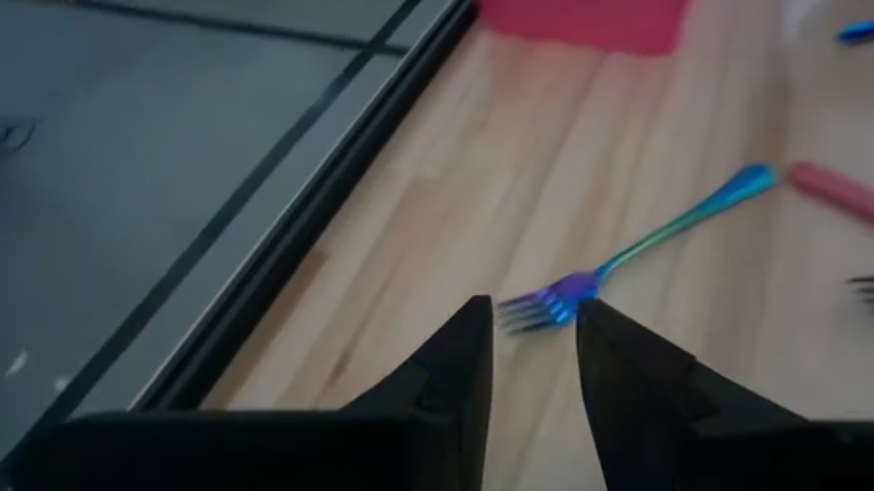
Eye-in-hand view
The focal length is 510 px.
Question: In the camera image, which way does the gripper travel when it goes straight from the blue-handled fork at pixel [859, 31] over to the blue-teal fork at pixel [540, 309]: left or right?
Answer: Left

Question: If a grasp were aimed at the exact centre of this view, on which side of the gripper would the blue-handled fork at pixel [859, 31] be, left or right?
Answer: Right

